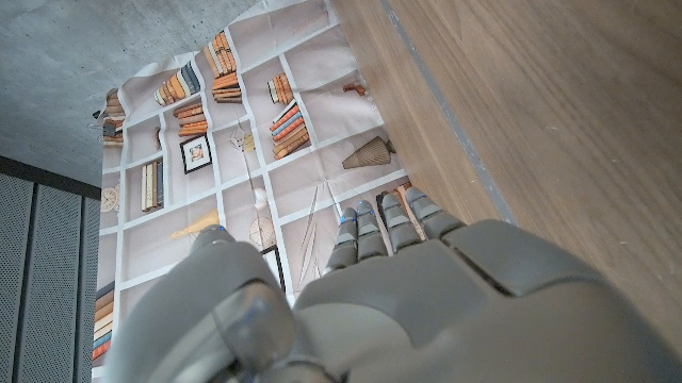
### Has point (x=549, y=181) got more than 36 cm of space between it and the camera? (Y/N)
N.

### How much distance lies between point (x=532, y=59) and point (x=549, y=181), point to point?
Approx. 9.1 cm.

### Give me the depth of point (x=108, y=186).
Approx. 75.0 cm.

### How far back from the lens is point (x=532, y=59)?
Approx. 17.6 cm.

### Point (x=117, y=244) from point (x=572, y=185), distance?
Approx. 94.2 cm.

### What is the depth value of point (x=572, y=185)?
Approx. 17.8 cm.

